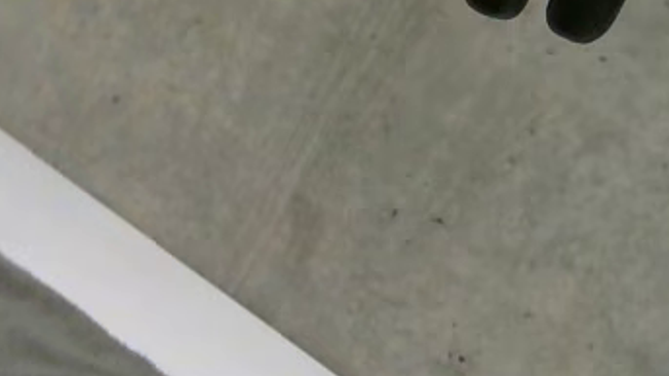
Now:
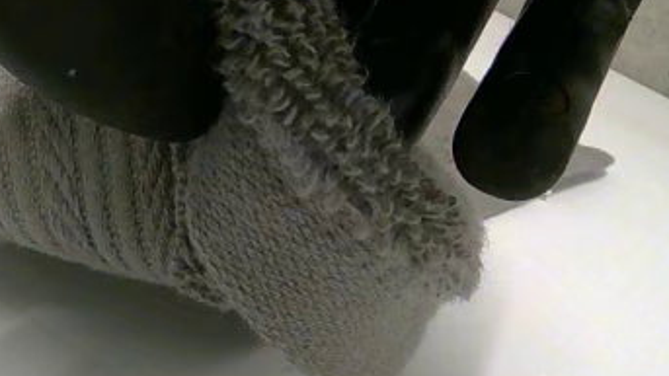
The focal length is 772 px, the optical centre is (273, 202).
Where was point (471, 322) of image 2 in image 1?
out of view
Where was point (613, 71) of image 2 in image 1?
out of view
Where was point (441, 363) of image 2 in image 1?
out of view
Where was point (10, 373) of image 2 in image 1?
out of view
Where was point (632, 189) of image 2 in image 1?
out of view
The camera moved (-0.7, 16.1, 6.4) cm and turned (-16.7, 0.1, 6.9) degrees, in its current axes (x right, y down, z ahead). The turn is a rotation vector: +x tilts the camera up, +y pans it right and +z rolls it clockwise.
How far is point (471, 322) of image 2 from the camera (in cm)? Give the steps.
Match in image 1: out of view, so can't triangulate
Depth by eye ≈ 21.2 cm
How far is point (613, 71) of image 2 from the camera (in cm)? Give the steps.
Match in image 1: out of view, so can't triangulate
Depth by eye ≈ 59.4 cm
